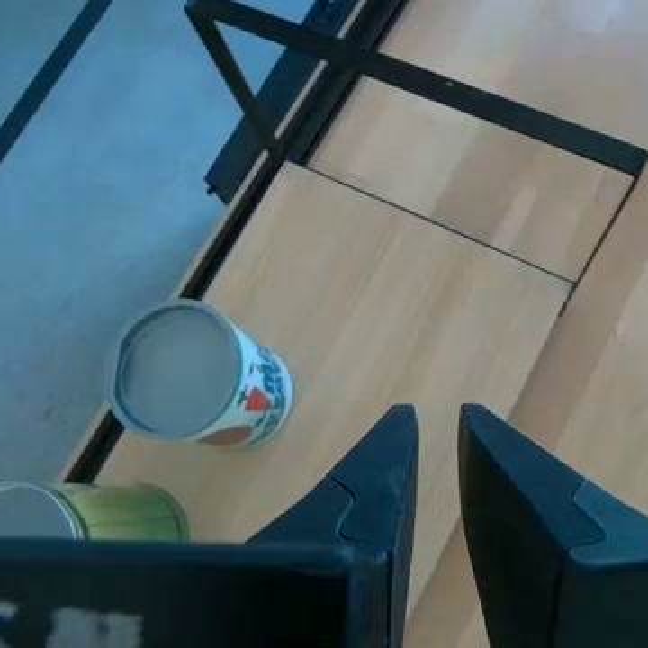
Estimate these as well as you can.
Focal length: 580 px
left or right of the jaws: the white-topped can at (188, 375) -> left
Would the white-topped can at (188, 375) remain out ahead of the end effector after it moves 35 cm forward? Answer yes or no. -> no
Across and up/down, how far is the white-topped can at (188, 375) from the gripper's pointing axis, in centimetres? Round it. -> left by 10; down by 5
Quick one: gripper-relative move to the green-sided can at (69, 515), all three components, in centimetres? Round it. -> left by 14; down by 10; forward by 10
